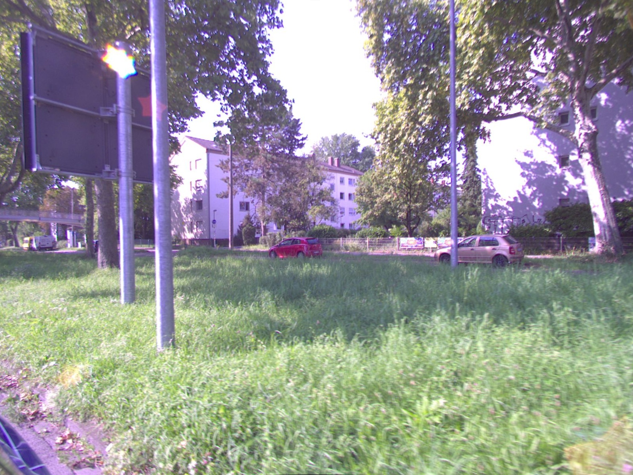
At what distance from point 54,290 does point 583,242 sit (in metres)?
23.6

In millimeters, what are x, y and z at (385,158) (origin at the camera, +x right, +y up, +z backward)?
(4060, 4508, -23130)

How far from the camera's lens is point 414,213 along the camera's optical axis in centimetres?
2951

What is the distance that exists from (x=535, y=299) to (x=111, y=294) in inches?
307

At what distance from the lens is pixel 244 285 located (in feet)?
26.9

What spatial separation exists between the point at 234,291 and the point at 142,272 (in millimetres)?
5904

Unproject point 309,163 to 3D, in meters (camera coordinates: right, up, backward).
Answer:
(-0.65, 6.77, -37.22)

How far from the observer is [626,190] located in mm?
23494

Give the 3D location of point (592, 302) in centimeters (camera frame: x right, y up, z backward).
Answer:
(346, -79, -493)

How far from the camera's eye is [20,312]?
6369 millimetres

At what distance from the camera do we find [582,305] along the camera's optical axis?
4815mm

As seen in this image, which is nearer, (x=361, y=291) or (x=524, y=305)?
(x=524, y=305)

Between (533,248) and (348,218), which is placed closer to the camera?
(533,248)

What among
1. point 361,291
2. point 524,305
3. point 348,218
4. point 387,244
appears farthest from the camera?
point 348,218

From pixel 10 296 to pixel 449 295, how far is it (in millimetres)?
8636

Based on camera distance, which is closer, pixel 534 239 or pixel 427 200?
pixel 534 239

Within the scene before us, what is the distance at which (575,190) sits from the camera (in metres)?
25.2

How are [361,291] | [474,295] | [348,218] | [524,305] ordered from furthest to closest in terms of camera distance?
[348,218], [361,291], [474,295], [524,305]

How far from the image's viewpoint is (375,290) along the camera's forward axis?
681cm

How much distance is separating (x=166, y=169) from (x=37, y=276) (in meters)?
9.75

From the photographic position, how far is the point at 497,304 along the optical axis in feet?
17.4

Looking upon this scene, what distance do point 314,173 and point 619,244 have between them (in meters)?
25.0

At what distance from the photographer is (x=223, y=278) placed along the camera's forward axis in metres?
9.71
